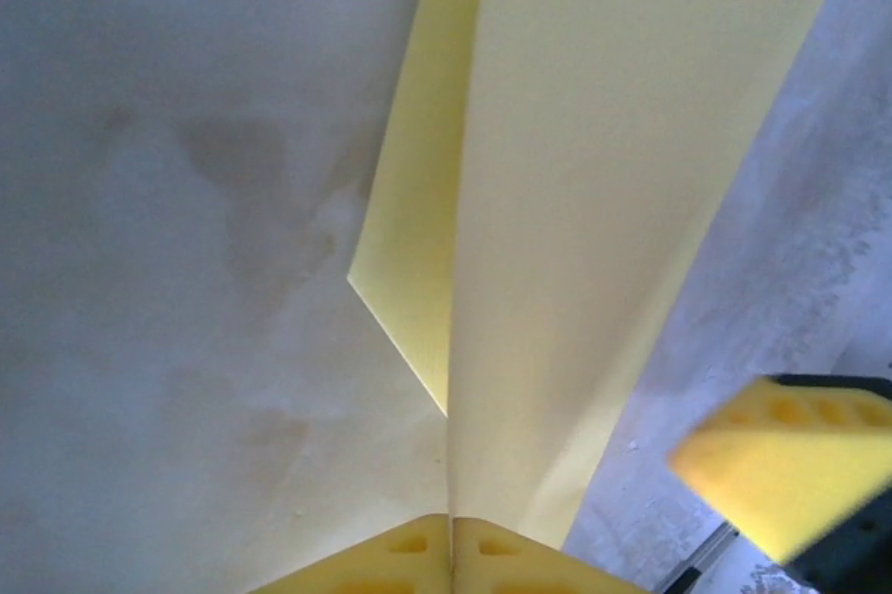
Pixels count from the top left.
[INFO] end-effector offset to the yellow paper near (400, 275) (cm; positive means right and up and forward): [-1, 5, 0]
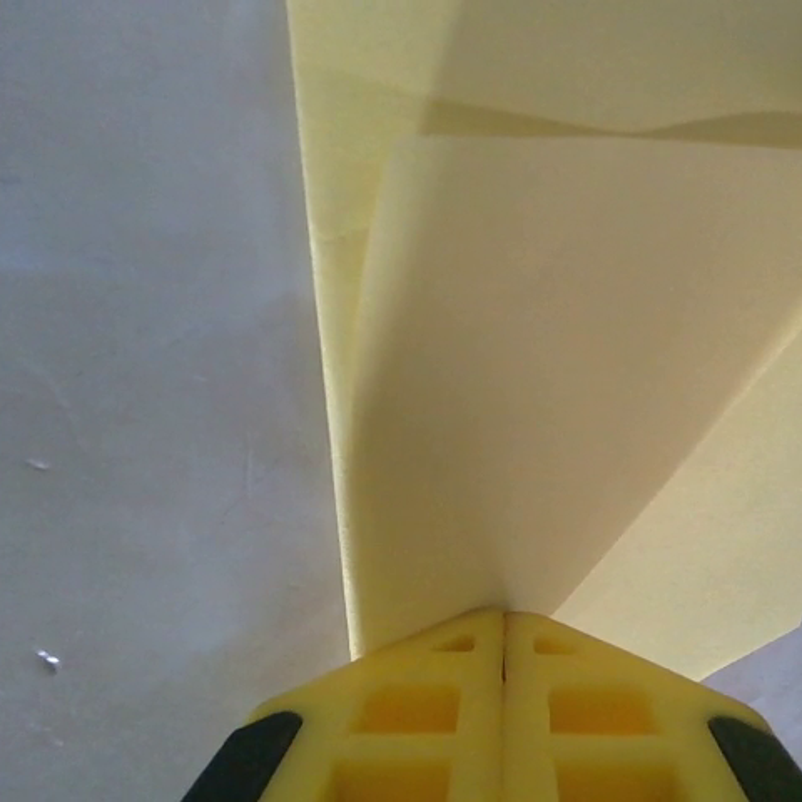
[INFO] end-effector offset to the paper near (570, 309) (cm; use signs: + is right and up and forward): [1, 5, 1]
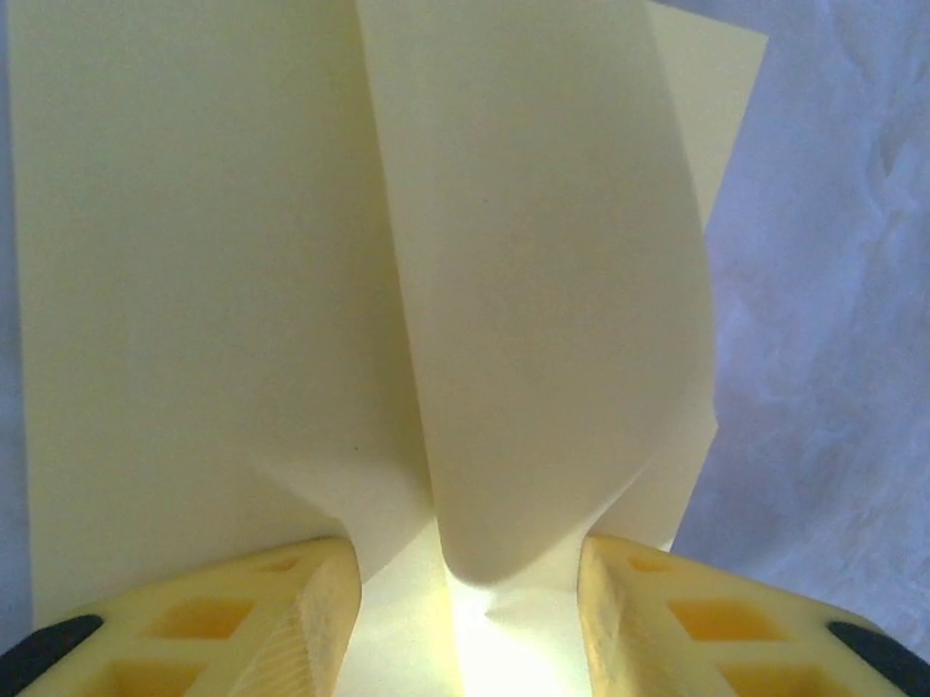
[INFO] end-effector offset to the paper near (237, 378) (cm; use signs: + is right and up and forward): [-3, 4, -1]
